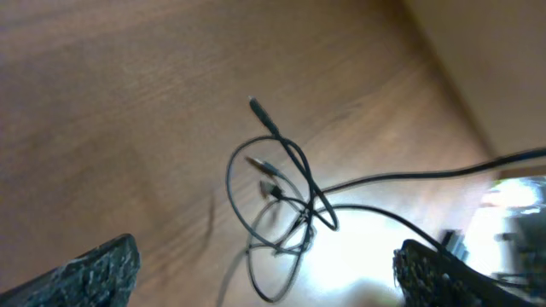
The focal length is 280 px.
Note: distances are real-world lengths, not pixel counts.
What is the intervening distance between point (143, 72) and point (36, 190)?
17.4 centimetres

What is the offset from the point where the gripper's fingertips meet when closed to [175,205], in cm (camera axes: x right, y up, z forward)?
(-11.5, -2.8, 23.1)

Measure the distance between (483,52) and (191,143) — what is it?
0.722m

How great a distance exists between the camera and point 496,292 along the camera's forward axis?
0.063 metres

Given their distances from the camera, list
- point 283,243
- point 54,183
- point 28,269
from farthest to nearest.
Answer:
1. point 283,243
2. point 54,183
3. point 28,269

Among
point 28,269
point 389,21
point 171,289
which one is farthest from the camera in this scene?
point 389,21

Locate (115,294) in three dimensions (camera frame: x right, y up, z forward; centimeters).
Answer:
(-4.7, -4.2, 8.2)

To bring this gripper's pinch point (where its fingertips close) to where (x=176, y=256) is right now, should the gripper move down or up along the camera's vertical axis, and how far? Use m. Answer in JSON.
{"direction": "down", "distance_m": 0.083}

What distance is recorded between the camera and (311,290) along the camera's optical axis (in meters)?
0.385

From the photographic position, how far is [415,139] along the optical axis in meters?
0.587

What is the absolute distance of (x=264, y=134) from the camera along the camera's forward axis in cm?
40.9

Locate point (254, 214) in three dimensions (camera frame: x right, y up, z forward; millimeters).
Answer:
(-25, -81, 372)

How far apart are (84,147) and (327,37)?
443 millimetres

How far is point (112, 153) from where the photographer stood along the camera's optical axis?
0.308 meters

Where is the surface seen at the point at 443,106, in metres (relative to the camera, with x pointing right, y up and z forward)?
(0.415, 0.117, 0.674)

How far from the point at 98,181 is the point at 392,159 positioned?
1.583ft

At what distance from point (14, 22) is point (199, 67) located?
19.7 cm

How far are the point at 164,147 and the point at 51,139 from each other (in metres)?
0.111

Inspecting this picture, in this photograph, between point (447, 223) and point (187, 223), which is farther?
point (447, 223)

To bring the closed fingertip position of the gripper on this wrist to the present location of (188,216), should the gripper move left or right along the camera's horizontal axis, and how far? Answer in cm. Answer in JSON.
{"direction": "left", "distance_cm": 10.1}

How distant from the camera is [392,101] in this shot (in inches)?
22.80

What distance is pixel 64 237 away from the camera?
0.271 meters

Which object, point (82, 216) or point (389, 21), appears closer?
point (82, 216)

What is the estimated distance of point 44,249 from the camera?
0.858 feet

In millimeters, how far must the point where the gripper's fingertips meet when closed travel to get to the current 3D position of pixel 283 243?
301

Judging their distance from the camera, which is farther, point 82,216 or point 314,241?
point 314,241

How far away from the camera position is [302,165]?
1.408ft
